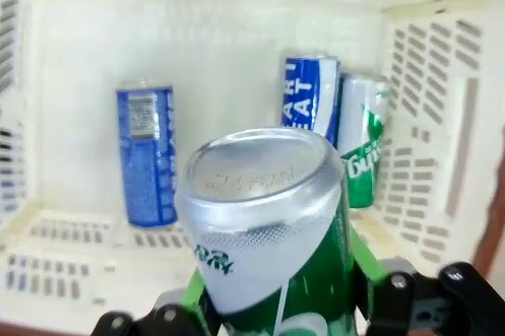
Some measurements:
**Question:** Hey, can you tell me whether the green-and-silver can at (366, 139) is closer to the camera or farther from it than the green can at (274, 260)? Answer in JSON.
**Answer:** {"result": "farther"}

**Question:** With respect to the camera, is the green can at (274, 260) moved farther or closer when it's brought to the blue-and-white can at (310, 97)? Answer in JSON.
**Answer:** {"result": "farther"}

**Question:** Which direction, right or left, gets the green can at (274, 260) over to the green-and-silver can at (366, 139)? Answer in JSON.
**Answer:** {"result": "right"}

**Question:** From the blue can at (147, 151), in which camera directions and by how much does the blue-and-white can at (310, 97) lie? Left/right, up/down, forward/back please. (in centimetres) Use signs: + is right and down and forward. Answer in JSON.
**Answer:** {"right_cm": 14.1, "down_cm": -4.7, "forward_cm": 0.8}

